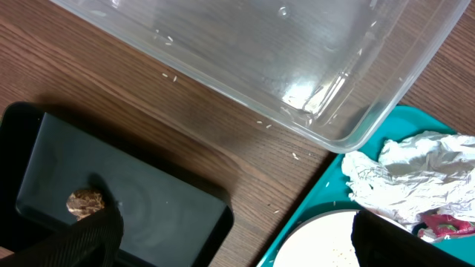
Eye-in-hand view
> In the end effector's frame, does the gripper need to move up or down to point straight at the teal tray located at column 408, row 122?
down
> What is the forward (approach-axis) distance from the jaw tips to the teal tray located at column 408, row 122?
173 mm
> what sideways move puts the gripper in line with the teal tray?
189 mm right
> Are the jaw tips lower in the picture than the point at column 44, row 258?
no
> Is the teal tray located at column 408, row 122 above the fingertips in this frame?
yes
